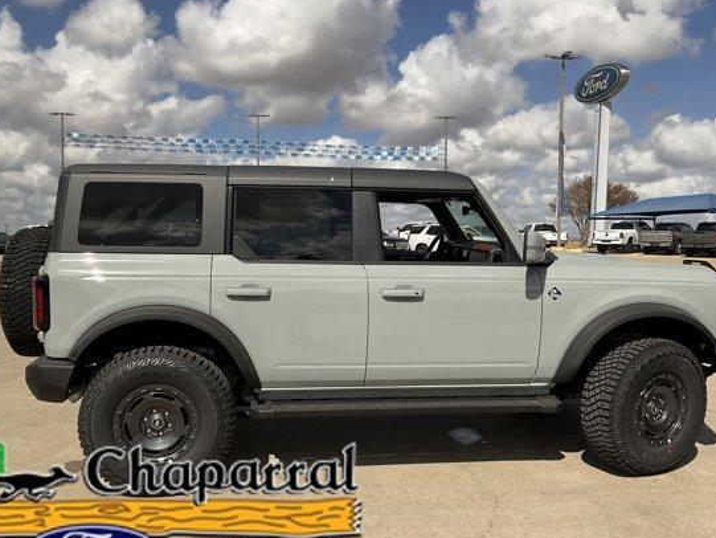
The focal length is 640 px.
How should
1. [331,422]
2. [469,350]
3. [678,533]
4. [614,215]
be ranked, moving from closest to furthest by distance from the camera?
[678,533] → [469,350] → [331,422] → [614,215]

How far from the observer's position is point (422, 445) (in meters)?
4.46

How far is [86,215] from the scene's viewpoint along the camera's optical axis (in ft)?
12.0

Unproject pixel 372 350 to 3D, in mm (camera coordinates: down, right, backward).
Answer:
(479, 86, -3750)

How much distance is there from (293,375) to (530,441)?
193 centimetres

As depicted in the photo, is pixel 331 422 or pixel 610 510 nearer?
pixel 610 510

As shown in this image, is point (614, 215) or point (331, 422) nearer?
point (331, 422)

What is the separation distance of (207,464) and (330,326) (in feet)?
3.44

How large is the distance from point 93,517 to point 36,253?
1.67 meters

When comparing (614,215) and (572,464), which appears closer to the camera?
(572,464)

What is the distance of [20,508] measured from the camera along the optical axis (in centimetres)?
338

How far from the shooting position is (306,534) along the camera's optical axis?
123 inches

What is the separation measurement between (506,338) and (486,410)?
447 millimetres

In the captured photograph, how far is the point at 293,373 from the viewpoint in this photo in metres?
3.74

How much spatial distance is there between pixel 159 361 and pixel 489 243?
2127 millimetres

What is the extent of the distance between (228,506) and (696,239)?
32.2 metres

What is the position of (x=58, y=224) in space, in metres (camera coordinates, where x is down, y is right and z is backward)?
(-0.25, -1.69, -3.63)

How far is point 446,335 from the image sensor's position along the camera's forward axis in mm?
3789

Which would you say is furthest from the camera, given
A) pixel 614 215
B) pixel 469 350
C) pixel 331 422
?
pixel 614 215

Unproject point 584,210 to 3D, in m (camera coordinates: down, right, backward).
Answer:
(-5.65, 21.74, -61.29)

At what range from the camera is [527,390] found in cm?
397

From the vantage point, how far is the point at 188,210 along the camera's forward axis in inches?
148

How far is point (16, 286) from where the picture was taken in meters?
3.92
